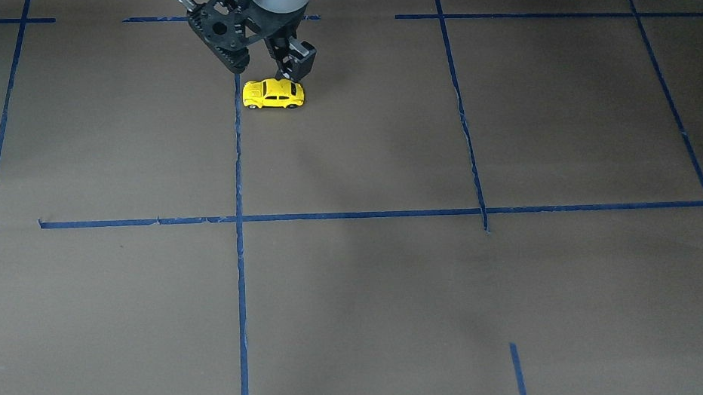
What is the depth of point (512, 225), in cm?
84.8
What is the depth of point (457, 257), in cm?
81.9
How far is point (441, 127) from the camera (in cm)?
91.9
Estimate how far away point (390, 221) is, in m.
0.843
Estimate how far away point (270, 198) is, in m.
0.849
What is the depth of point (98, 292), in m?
0.780
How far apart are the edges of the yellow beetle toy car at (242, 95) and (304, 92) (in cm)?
10.8
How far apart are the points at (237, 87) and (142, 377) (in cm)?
49.1
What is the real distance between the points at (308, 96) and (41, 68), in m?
0.478
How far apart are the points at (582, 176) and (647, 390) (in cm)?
33.3
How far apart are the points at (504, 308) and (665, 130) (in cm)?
46.8
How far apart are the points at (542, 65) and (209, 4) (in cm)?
71.9
